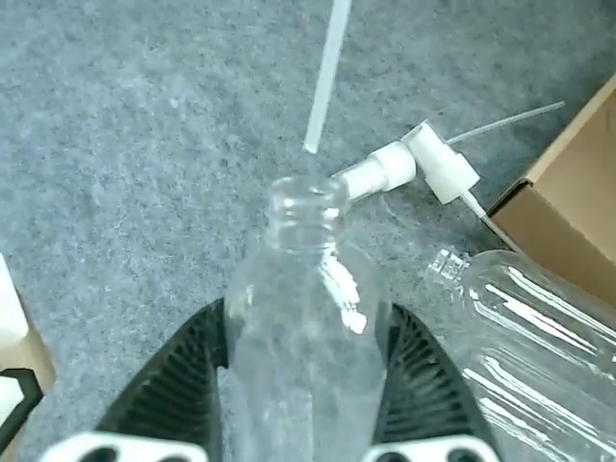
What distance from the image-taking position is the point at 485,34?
0.29 m

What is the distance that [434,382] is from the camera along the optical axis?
0.303 ft

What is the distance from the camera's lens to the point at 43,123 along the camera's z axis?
0.23m

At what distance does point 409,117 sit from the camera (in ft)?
0.86

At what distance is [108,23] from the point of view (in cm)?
26.6

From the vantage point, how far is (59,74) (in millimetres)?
247

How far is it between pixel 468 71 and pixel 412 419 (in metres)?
0.25

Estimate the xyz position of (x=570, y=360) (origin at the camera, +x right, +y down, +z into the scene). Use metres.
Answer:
(0.122, 0.063, 0.211)

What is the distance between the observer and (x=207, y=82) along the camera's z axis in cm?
25.6

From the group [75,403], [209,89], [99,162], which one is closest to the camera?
[75,403]

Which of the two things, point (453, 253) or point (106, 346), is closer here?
point (106, 346)

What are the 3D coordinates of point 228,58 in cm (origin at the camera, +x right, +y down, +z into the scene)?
(-5.5, -10.6, 26.6)

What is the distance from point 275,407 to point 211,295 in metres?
0.09

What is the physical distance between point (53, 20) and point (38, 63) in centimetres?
3.5

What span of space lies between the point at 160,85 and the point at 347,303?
0.19 m

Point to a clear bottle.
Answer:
(306, 308)

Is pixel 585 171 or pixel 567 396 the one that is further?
pixel 585 171

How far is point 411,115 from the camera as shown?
0.26m
